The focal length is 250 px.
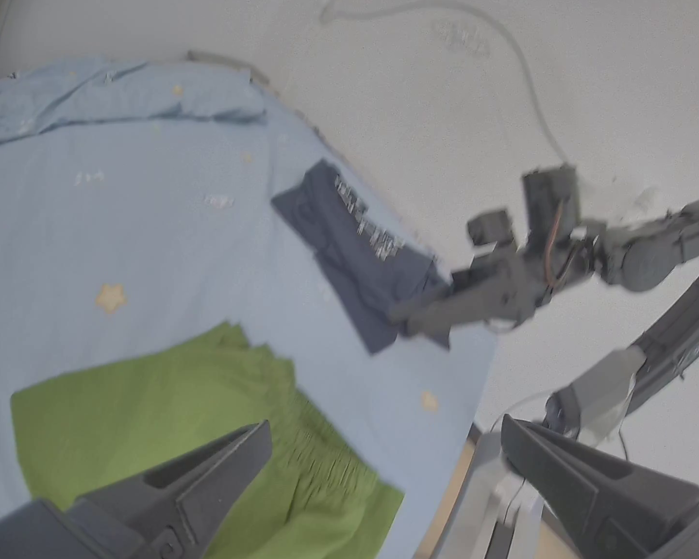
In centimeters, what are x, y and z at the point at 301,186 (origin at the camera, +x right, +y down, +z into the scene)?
(-11.1, -21.1, 56.0)

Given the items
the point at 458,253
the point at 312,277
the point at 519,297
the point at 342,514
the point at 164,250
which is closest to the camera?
the point at 519,297

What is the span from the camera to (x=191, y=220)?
0.35 m

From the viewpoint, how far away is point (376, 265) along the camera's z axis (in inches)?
19.75

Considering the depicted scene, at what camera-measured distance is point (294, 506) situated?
17.8 cm

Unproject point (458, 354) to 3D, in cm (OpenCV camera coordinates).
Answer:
(22.0, 15.3, 46.5)

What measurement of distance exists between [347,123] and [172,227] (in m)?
0.77

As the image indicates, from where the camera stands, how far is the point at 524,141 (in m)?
0.53

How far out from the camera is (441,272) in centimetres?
66.3

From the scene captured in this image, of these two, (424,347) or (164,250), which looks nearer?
(164,250)

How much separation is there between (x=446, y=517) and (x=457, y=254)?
2.173 ft

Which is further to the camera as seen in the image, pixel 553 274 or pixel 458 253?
pixel 458 253

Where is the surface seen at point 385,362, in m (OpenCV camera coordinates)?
(0.052, 0.125, 0.362)

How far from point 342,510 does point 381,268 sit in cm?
40.4

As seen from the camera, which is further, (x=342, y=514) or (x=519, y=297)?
(x=342, y=514)

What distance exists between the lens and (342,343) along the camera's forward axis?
0.35 metres

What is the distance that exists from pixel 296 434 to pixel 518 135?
79.6 centimetres

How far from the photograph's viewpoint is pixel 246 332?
288 mm

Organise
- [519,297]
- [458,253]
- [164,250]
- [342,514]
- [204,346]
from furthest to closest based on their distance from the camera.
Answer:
1. [458,253]
2. [164,250]
3. [204,346]
4. [342,514]
5. [519,297]

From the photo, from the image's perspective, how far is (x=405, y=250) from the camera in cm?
60.5

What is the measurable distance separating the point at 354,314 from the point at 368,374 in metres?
0.10

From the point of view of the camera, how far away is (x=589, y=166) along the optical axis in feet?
1.44

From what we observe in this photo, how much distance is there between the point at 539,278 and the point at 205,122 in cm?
77.6
